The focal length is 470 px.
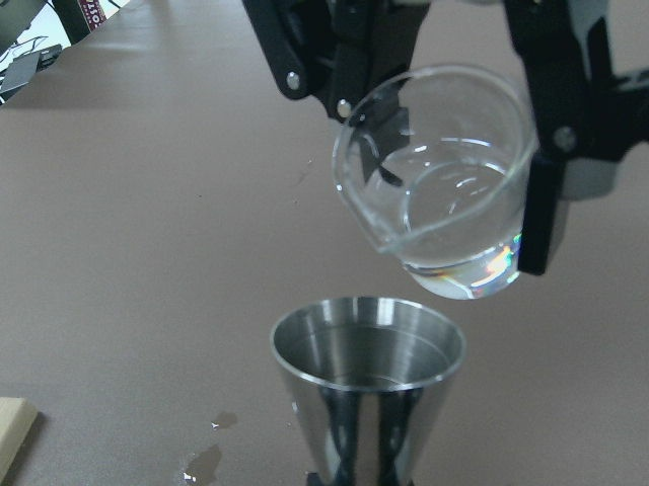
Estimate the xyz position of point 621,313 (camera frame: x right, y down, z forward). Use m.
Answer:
(0.201, 0.046, 0.319)

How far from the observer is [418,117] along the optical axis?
0.13 m

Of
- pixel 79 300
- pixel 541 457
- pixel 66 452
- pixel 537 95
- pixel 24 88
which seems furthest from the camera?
pixel 24 88

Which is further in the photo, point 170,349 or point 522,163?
point 170,349

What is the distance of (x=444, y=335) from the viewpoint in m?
0.12

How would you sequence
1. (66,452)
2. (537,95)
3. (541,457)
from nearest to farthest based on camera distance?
(537,95) < (541,457) < (66,452)

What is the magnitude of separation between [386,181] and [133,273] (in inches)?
12.22

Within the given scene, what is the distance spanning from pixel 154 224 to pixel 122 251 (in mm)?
40

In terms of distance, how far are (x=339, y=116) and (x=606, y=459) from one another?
241 mm

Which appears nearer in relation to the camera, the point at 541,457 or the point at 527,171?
the point at 527,171

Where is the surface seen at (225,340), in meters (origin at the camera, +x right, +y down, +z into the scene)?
(-0.069, 0.066, 0.328)

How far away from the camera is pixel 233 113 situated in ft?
1.88

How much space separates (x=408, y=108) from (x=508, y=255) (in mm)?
49

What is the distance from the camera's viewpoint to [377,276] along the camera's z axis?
14.19 inches

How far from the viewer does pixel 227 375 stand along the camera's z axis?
308 millimetres

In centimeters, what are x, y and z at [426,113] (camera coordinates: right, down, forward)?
(2.8, -3.6, 13.0)

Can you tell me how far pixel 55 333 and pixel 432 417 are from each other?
32.5 centimetres

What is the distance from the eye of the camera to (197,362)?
31.7 cm

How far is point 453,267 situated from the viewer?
0.13 m

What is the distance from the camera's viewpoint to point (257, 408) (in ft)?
0.95

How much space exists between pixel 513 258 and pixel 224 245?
303 millimetres

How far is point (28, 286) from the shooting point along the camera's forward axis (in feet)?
1.25

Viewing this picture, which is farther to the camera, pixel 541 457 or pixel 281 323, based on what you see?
pixel 541 457
